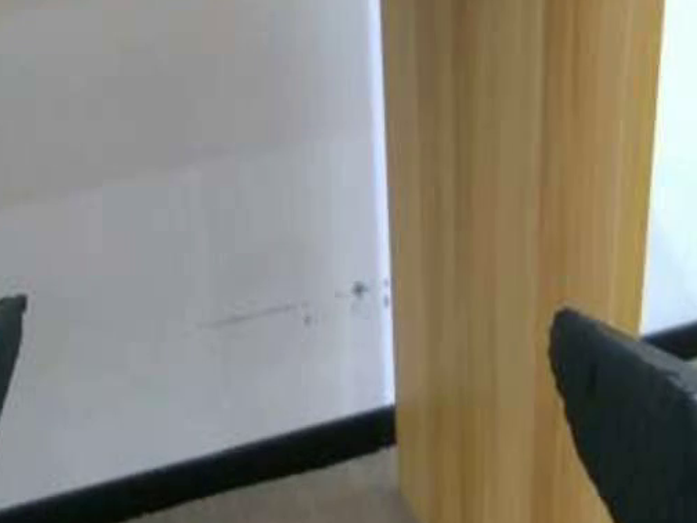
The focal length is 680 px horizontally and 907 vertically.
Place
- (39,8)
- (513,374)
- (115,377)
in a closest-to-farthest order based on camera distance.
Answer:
(513,374) → (39,8) → (115,377)

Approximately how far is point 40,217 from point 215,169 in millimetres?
215

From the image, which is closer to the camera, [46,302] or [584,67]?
[584,67]

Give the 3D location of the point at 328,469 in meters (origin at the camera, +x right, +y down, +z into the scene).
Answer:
(-0.030, 0.217, 0.937)

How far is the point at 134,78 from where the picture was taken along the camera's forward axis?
2.522 ft

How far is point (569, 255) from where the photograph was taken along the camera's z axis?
51.8cm

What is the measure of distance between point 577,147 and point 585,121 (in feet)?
0.05

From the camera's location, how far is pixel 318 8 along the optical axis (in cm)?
82.5

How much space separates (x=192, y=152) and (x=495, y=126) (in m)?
0.38

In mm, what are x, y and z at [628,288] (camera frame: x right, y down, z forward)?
(183, 15, 486)

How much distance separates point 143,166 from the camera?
0.79 m

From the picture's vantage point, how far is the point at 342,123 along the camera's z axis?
0.87m

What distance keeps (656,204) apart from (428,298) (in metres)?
0.47

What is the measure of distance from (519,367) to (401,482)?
336 mm

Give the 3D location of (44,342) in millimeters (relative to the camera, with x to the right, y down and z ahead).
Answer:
(-382, 75, 799)

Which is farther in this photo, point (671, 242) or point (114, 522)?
point (671, 242)

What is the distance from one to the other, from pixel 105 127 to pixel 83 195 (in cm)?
6.7

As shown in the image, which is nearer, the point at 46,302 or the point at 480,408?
the point at 480,408

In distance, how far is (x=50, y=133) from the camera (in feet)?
2.46

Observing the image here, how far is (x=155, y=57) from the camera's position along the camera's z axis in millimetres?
772

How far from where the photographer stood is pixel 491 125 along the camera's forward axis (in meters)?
0.59

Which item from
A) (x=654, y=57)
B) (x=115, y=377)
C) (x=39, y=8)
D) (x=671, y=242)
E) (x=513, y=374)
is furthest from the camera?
(x=671, y=242)

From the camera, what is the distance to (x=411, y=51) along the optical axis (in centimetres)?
71.6
